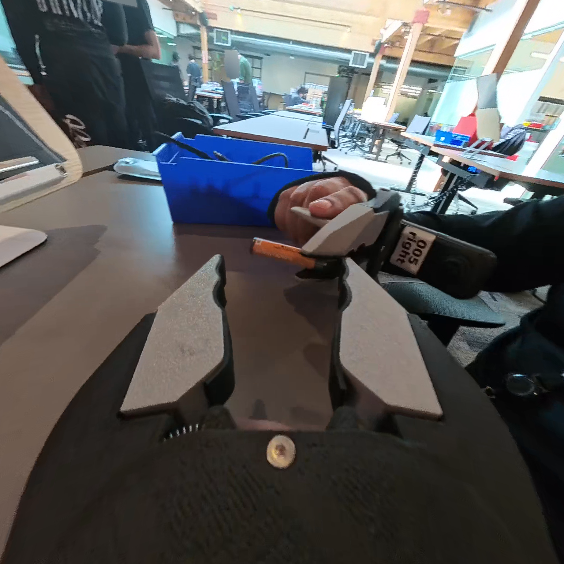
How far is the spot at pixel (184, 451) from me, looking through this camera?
50 mm.

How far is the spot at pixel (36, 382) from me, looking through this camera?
180 mm.

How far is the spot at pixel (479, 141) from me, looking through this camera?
2016 mm.

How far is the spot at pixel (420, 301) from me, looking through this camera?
421 mm.

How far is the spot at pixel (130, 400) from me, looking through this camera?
63 mm.

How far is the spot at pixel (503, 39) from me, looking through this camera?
2953 mm.

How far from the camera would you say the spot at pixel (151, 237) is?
356 mm.

